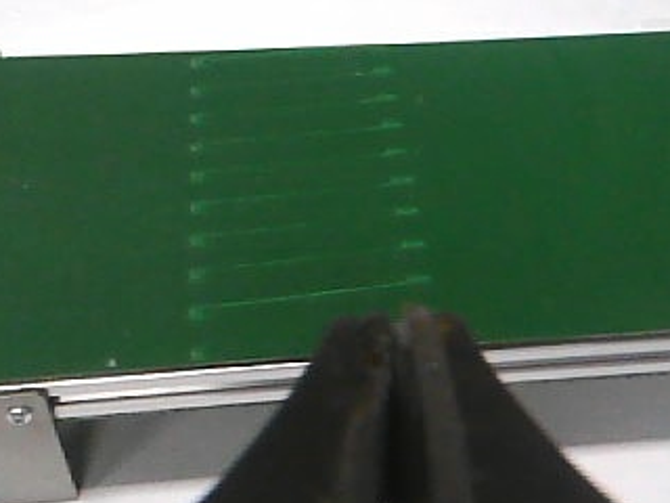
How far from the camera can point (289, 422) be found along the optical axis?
0.307 ft

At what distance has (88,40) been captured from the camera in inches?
20.49

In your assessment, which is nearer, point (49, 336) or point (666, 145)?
point (49, 336)

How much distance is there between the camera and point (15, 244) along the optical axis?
0.355 metres

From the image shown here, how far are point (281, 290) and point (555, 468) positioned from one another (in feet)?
0.861

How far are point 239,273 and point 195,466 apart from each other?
0.257ft

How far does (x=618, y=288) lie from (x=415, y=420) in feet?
0.852

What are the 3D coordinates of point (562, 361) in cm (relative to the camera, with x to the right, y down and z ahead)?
(7.5, 3.6, 33.9)

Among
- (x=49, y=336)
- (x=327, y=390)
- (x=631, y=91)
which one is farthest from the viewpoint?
(x=631, y=91)

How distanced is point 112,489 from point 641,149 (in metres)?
0.229

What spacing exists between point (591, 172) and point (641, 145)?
1.04 inches

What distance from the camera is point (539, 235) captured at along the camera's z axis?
1.180 feet

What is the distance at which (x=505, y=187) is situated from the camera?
373mm

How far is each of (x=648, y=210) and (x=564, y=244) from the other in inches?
1.43

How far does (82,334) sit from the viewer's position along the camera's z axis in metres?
0.333

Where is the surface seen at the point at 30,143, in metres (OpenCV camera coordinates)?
(-0.112, -0.040, 0.384)

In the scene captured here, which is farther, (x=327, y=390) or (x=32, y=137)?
(x=32, y=137)

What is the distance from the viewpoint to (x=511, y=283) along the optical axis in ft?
1.138

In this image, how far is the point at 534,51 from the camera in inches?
16.49

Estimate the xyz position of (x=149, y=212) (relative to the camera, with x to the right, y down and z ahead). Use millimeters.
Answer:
(-65, -14, 365)

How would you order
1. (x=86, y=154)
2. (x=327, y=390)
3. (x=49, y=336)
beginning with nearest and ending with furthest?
(x=327, y=390)
(x=49, y=336)
(x=86, y=154)

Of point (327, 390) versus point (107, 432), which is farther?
point (107, 432)

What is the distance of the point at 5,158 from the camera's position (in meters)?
0.379
